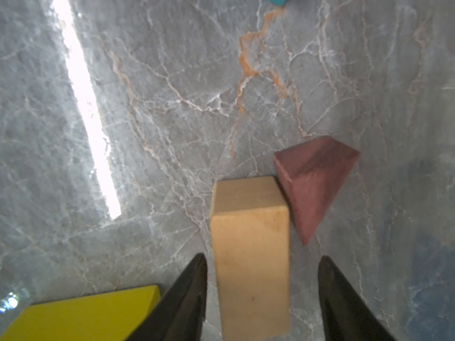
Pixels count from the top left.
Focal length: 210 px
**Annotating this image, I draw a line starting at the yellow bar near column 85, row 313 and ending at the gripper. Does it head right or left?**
right

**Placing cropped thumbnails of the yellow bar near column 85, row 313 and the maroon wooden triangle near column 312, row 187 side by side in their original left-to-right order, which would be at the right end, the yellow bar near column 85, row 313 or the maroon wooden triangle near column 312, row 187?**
the maroon wooden triangle

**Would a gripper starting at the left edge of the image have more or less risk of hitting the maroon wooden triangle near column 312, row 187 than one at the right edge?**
less

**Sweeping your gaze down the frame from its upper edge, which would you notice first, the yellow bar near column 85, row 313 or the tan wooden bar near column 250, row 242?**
the tan wooden bar

